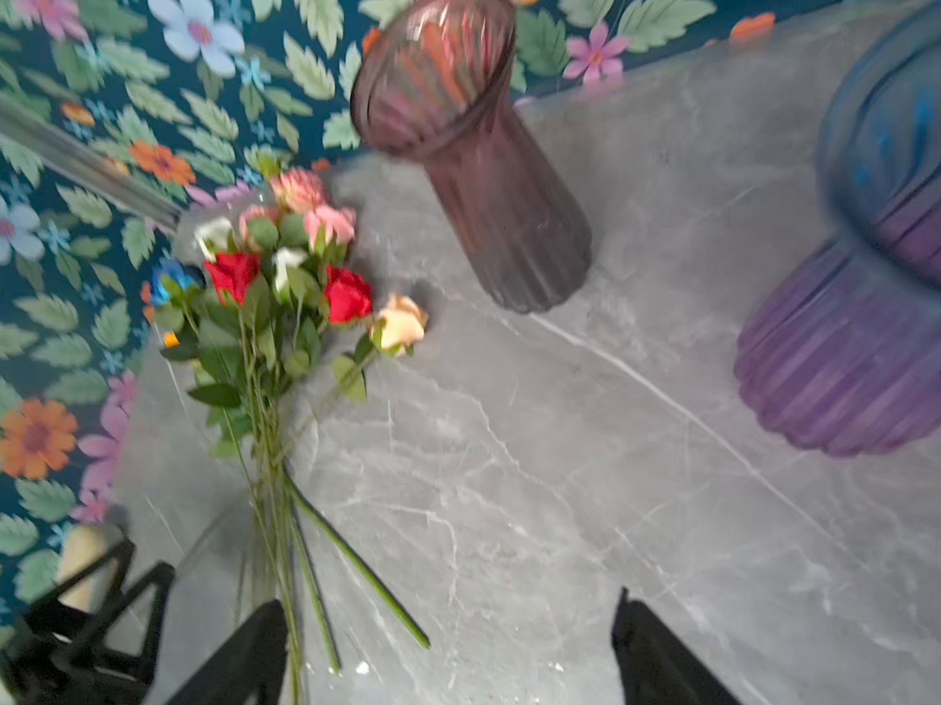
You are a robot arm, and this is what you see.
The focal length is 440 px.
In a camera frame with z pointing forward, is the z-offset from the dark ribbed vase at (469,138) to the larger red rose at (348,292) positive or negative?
positive
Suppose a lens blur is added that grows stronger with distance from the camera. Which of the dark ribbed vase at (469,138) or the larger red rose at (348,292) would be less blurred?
the dark ribbed vase
